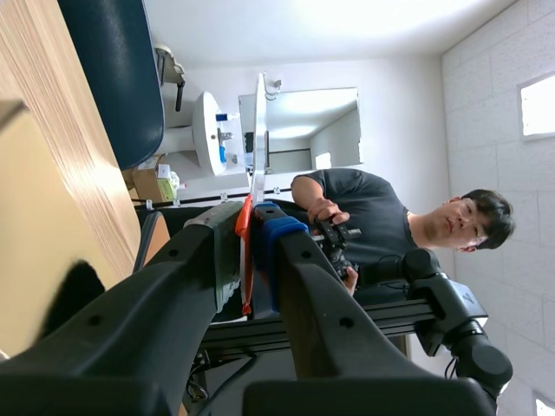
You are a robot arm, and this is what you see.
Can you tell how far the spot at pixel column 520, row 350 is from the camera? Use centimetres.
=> Roughly 208.4 centimetres.
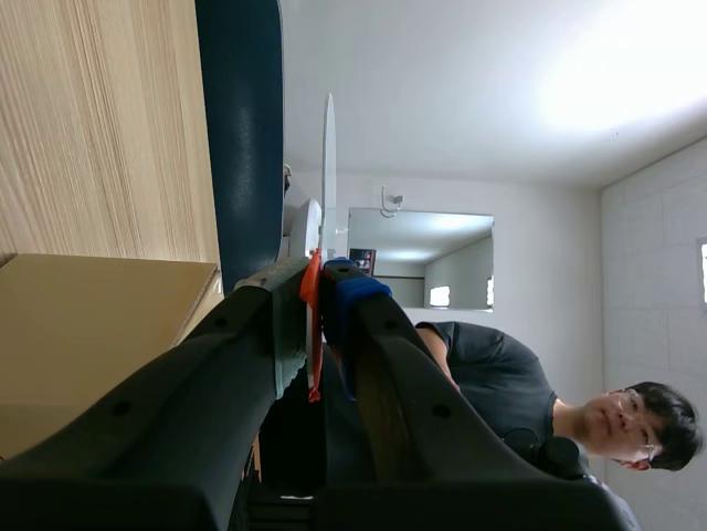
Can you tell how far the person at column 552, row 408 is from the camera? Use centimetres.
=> Roughly 100.9 centimetres.
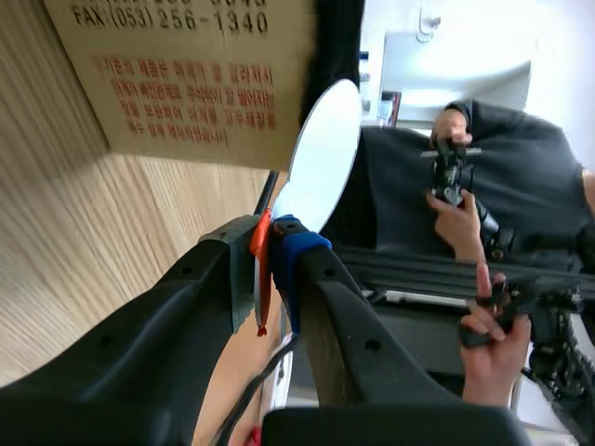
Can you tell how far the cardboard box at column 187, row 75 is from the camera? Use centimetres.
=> Roughly 13.9 centimetres.
